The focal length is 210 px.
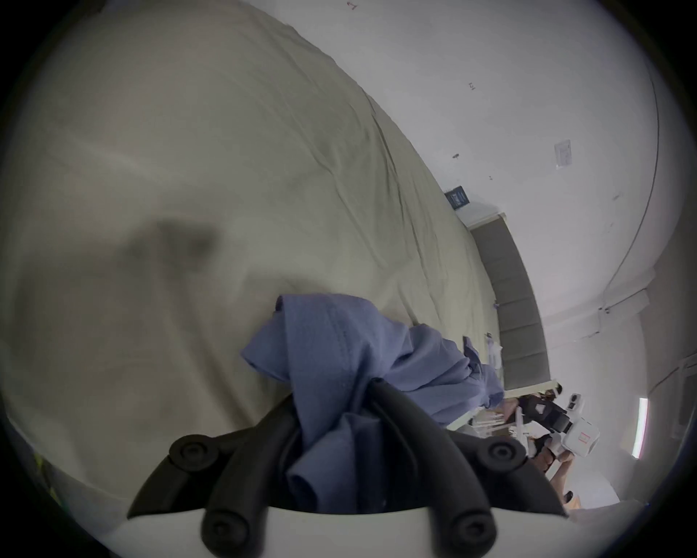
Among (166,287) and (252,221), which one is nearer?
(166,287)

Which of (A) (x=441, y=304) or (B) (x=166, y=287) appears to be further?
(A) (x=441, y=304)

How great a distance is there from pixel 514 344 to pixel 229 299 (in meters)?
1.269

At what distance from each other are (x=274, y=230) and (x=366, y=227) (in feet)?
0.410

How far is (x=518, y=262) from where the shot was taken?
1.003 m

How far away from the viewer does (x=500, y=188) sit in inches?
43.26

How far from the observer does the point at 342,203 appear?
0.220 m

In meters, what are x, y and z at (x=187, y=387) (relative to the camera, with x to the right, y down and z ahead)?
(-0.080, 0.054, 0.073)

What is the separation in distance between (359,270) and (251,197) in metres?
0.120

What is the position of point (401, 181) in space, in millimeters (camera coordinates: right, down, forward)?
(119, -223, 424)

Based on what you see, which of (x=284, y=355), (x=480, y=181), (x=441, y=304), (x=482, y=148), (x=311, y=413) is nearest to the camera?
(x=311, y=413)

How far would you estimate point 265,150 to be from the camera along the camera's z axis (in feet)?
0.528

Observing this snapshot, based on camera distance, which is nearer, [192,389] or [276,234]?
[192,389]

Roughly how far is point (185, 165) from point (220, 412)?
0.159m

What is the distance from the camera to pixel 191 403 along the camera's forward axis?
71 millimetres

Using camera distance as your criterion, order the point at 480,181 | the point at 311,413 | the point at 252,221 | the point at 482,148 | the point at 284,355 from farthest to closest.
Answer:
1. the point at 480,181
2. the point at 482,148
3. the point at 252,221
4. the point at 284,355
5. the point at 311,413

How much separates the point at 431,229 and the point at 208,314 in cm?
47.4

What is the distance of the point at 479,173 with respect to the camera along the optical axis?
1.038m

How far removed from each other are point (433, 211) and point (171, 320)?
64.2 cm

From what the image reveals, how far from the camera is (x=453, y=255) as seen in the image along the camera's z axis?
0.564m

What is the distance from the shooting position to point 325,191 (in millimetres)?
206

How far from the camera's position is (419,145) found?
0.945 metres

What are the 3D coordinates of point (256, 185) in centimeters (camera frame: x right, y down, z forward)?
(-7.3, -7.5, 14.4)
